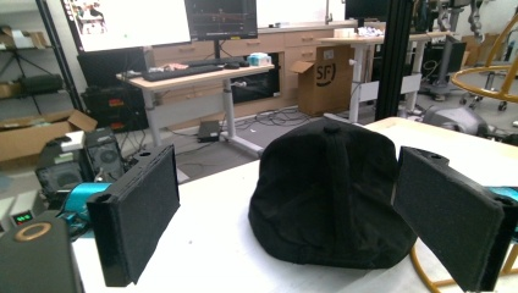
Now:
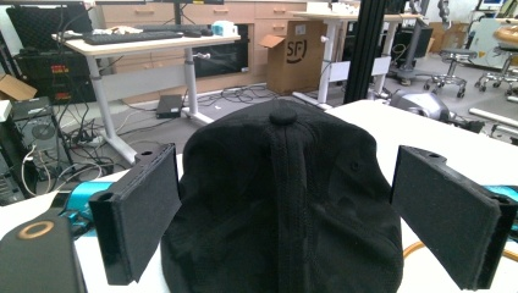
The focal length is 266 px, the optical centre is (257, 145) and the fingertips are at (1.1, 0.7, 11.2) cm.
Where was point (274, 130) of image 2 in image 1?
[327, 136]
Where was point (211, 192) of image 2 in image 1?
[284, 179]
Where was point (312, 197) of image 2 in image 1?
[352, 178]
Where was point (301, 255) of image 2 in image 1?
[348, 211]
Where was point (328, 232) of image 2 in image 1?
[364, 200]
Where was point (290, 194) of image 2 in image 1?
[340, 174]
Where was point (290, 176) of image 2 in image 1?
[338, 163]
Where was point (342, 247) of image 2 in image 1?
[374, 209]
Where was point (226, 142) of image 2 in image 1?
[295, 146]
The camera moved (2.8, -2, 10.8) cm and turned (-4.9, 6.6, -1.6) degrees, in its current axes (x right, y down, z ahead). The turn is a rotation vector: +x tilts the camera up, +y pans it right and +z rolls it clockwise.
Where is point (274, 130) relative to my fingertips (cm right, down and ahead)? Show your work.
Match in image 1: (327, 136)
Lens distortion: small
Corrected for the turn = (327, 136) rotated by (4.9, -6.6, 1.6) degrees = (296, 115)
Disparity in x = 296 − 274 = 22 px
Pixels from centre = 296 − 257 = 39 px
Depth = (focal length × move right − pixels from centre × move ahead) ÷ disparity = (266 × 2.8 − 39 × 10.8) ÷ 22 = (744.8 − 421.2) ÷ 22 = 323.6 ÷ 22 = 14.7 cm
Right of the camera = (x − centre x) × depth ÷ focal length = (274 − 257) × 14.7 ÷ 266 = 0.9 cm
Down from the camera = (y − centre y) × depth ÷ focal length = (130 − 145) × 14.7 ÷ 266 = -0.8 cm
From the fingertips = (right, down, depth) − fingertips = (0.9, -0.8, 14.7) − (1.1, 0.7, 11.2) = (-0.2, -1.5, 3.5) cm
Is that point where the fingertips would close? no
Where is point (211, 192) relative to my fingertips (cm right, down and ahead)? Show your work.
Match in image 1: (284, 179)
Lens distortion: small
Corrected for the turn = (284, 179) rotated by (4.9, -6.6, 1.6) degrees = (253, 156)
Disparity in x = 253 − 211 = 42 px
Pixels from centre = 253 − 257 = -4 px
Depth = (focal length × move right − pixels from centre × move ahead) ÷ disparity = (266 × 2.8 − (-4) × 10.8) ÷ 42 = (744.8 − (-43.2)) ÷ 42 = 788 ÷ 42 = 18.8 cm
Right of the camera = (x − centre x) × depth ÷ focal length = (211 − 257) × 18.8 ÷ 266 = -3.3 cm
Down from the camera = (y − centre y) × depth ÷ focal length = (192 − 145) × 18.8 ÷ 266 = 3.3 cm
From the fingertips = (right, down, depth) − fingertips = (-3.3, 3.3, 18.8) − (1.1, 0.7, 11.2) = (-4.4, 2.6, 7.6) cm
Is that point where the fingertips would close? no
